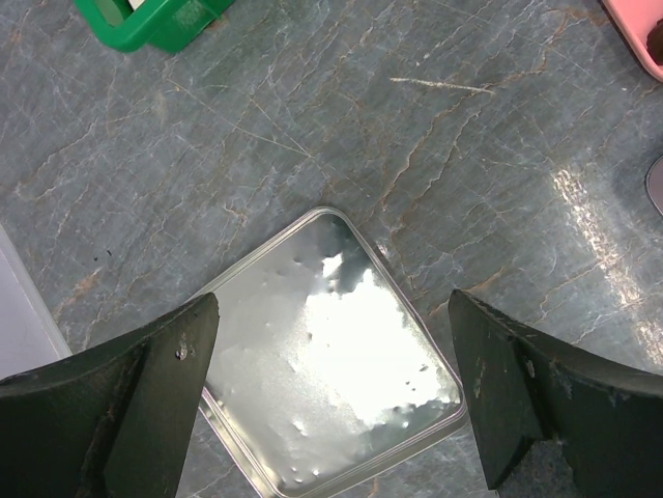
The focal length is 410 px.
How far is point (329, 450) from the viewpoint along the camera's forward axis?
0.314 metres

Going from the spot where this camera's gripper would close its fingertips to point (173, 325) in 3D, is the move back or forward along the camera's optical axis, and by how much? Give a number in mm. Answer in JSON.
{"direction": "back", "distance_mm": 40}

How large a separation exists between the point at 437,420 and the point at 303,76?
10.42 inches

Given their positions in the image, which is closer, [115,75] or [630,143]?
[630,143]

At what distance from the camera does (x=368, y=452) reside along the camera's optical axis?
1.010 ft

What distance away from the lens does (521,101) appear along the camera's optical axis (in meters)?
0.258

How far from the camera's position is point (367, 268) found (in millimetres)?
291

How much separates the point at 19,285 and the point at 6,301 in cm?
2.1

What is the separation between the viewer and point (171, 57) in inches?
11.98

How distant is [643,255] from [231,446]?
1.088 feet

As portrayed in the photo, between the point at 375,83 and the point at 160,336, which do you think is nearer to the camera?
the point at 160,336

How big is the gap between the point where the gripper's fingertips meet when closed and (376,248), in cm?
14.4

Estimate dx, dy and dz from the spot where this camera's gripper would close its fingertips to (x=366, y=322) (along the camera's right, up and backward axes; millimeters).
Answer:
(23, -33, -146)

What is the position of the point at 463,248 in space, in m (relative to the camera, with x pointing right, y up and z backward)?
(0.086, 0.001, -0.276)

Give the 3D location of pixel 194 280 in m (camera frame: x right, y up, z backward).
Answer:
(-0.114, -0.024, -0.322)

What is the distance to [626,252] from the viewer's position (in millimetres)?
256

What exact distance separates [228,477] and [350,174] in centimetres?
26.9

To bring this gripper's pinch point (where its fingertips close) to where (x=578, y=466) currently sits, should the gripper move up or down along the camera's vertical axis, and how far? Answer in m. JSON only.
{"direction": "down", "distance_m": 0.019}

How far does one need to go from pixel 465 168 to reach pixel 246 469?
29.1cm

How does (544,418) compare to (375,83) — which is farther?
(375,83)

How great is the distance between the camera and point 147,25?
9.50 inches

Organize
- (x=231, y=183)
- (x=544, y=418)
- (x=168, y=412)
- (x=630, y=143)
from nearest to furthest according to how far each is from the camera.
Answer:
(x=544, y=418) → (x=168, y=412) → (x=630, y=143) → (x=231, y=183)

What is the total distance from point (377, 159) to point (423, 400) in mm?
176

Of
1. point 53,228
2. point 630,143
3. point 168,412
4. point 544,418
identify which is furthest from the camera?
point 53,228

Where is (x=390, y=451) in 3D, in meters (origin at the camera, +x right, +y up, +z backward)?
(0.040, -0.151, -0.304)

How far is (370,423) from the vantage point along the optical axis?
0.997 ft

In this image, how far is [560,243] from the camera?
0.863 ft
